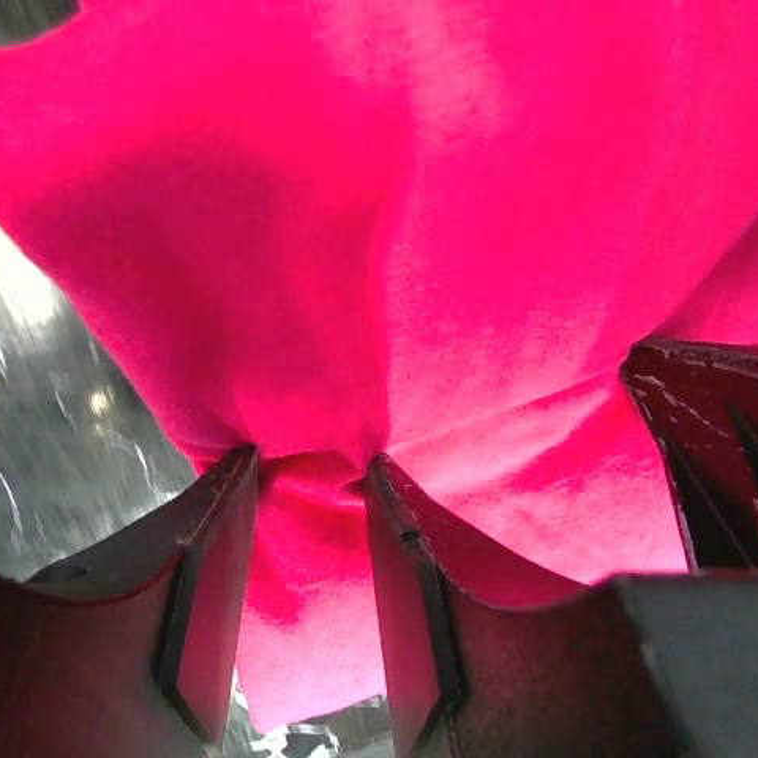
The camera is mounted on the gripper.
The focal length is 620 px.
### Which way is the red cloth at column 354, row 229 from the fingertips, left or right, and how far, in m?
Right 0.010 m.

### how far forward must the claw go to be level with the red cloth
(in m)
Approximately 0.019 m.

